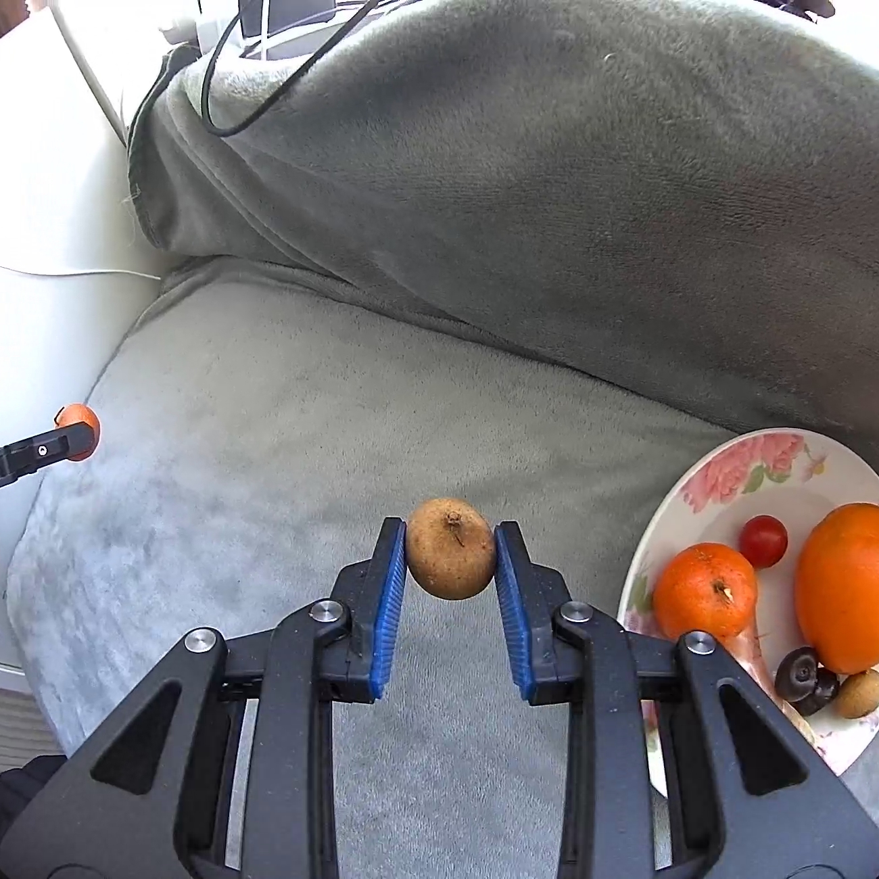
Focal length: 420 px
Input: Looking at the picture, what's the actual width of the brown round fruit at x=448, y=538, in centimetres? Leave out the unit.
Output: 2.3
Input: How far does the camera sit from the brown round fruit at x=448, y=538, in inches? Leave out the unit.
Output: 4.1
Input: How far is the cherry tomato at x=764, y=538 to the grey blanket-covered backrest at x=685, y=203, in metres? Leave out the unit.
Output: 0.140
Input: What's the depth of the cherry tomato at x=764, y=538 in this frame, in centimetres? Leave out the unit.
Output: 13.7
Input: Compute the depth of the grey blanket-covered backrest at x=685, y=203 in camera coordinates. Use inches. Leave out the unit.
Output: 4.0
